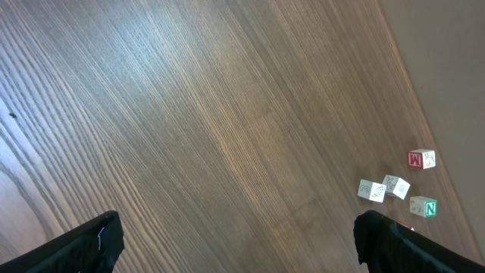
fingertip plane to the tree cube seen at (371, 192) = 26 centimeters.
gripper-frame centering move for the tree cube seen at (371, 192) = Right: 21 centimeters and down: 19 centimeters.
